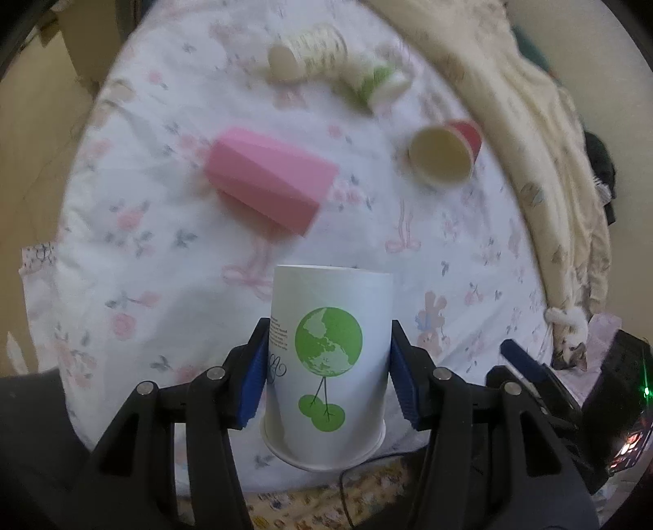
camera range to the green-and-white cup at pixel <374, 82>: 0.234 m
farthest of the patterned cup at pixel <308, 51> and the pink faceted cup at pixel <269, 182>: the patterned cup
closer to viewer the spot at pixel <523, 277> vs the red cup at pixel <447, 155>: the red cup at pixel <447, 155>
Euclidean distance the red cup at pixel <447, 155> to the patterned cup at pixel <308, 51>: 0.198 m
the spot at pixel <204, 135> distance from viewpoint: 0.193 m
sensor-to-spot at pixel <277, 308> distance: 0.095 m
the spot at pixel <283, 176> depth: 0.164 m
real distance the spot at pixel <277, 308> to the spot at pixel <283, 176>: 0.104 m
